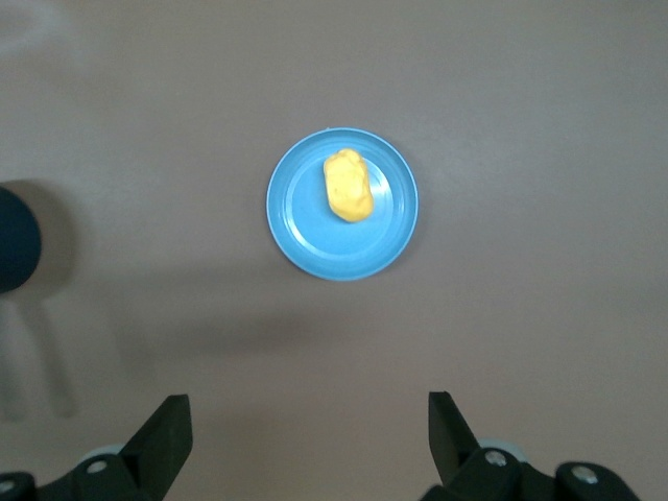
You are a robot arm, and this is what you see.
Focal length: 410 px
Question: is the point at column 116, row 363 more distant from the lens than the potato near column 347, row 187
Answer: Yes

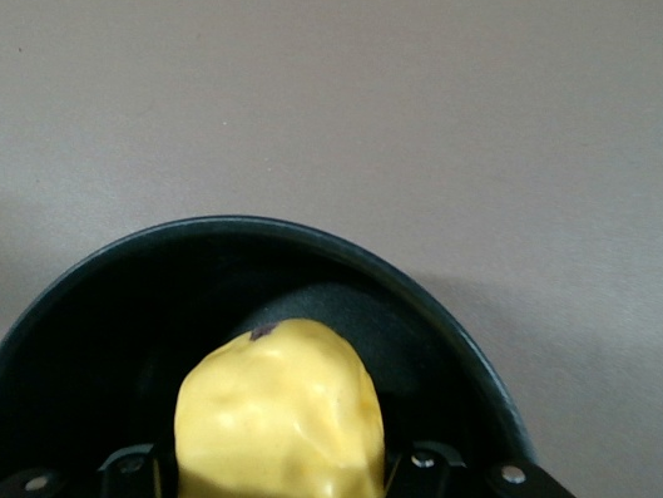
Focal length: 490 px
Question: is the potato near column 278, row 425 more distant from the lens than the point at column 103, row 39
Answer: No

